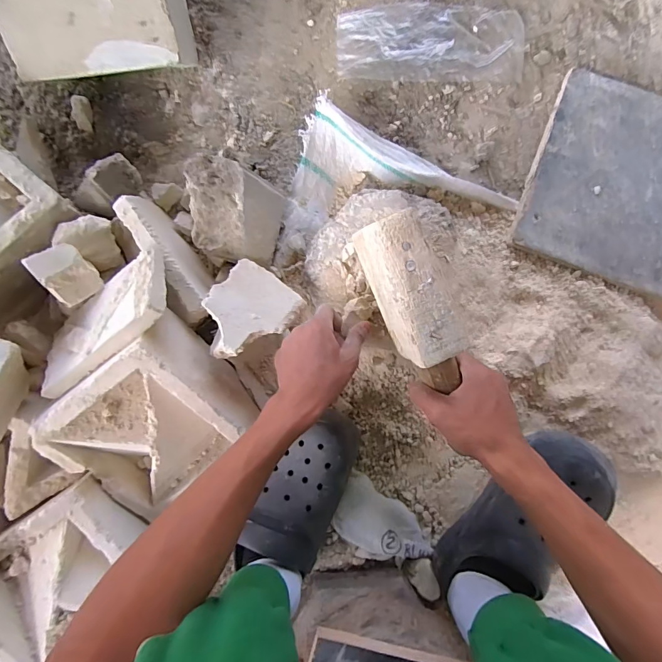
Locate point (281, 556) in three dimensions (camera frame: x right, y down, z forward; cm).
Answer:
(-5.5, 25.1, 42.3)

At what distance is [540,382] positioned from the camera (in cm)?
45.9

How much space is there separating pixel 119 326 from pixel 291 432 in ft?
0.724

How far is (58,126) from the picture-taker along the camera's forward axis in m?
0.546

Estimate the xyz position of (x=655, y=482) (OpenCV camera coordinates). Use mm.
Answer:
(391, 182, 460)

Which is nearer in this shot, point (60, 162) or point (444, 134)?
point (444, 134)

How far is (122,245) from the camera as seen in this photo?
0.518 meters

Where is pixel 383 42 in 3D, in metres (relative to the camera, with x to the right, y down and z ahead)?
(0.067, -0.367, 0.486)

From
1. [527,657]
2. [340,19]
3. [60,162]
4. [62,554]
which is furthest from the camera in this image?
[60,162]

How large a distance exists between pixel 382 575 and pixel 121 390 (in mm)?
413

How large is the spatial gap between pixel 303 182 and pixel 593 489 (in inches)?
19.51

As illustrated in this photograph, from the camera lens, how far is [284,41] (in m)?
0.521

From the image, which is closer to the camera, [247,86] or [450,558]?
[450,558]

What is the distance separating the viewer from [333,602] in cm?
48.5

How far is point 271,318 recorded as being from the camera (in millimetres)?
436

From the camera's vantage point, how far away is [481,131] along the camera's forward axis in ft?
1.673

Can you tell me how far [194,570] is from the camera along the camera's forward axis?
291 millimetres

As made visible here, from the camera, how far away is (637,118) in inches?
18.58

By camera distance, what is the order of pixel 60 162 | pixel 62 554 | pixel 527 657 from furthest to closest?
pixel 60 162, pixel 62 554, pixel 527 657

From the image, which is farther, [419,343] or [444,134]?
[444,134]

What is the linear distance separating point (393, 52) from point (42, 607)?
80.6cm

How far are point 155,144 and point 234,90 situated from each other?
136 millimetres

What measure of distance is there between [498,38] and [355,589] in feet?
2.411
